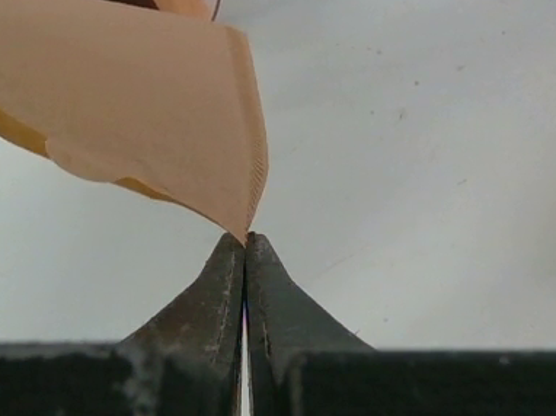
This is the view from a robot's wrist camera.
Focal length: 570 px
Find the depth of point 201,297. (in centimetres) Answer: About 9.9 cm
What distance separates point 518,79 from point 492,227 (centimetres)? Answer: About 15.4 cm
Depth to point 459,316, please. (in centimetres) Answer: About 54.4 cm
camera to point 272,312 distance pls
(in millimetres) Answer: About 93 mm
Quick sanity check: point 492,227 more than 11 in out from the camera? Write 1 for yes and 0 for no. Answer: 1
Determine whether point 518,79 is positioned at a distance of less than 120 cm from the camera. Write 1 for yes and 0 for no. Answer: 1
